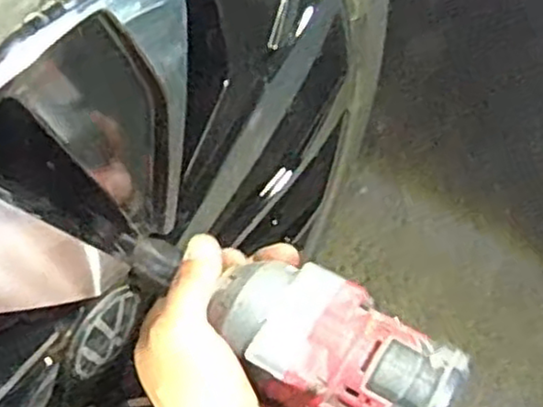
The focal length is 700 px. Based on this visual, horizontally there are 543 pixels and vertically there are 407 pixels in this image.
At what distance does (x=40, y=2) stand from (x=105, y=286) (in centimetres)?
21.9

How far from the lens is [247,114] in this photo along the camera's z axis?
1.325 ft

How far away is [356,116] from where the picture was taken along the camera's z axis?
57.2 cm

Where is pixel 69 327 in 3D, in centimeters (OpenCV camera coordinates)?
(-11.2, 7.0, 39.6)

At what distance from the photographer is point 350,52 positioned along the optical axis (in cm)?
49.8

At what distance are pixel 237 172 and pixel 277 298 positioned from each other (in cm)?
9.8

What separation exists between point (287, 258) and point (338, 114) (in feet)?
0.562

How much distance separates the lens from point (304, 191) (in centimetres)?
57.9

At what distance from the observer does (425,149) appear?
84.4 centimetres

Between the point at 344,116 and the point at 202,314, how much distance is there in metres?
0.240

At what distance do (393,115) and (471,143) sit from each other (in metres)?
0.098

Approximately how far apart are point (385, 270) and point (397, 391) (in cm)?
47.0

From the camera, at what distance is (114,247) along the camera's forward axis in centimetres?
39.2

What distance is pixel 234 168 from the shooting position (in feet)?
1.419

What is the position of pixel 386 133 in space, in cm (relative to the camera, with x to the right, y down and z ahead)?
(14.0, -8.3, 84.9)

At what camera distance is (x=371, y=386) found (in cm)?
34.6

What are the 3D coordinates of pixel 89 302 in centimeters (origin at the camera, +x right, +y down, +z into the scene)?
(-10.3, 5.7, 40.5)

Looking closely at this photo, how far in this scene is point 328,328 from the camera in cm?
36.1
